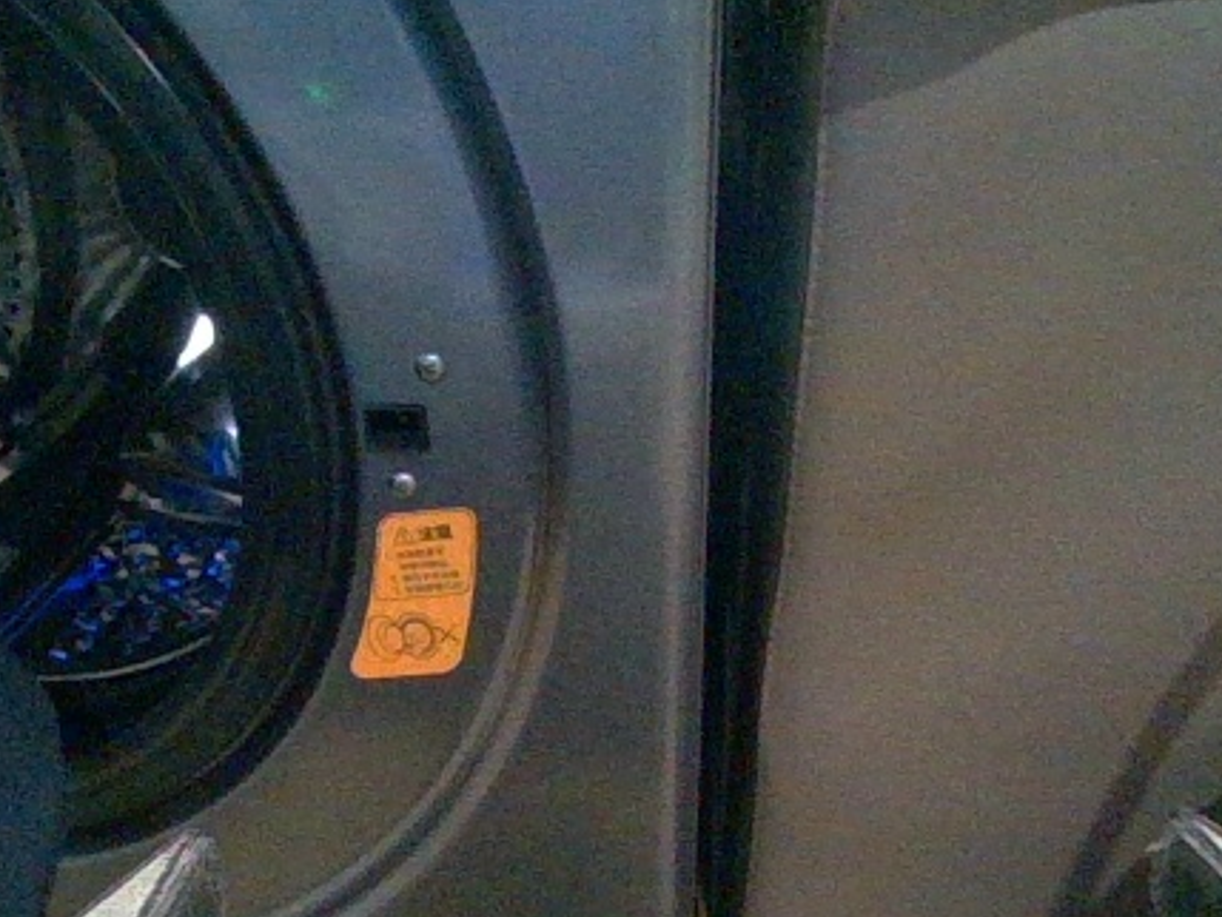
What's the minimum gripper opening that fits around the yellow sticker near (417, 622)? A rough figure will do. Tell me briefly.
Measured across, the yellow sticker near (417, 622) comes to 30 millimeters.
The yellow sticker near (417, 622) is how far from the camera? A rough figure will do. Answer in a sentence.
From where the picture was taken, the yellow sticker near (417, 622) is about 358 millimeters away.
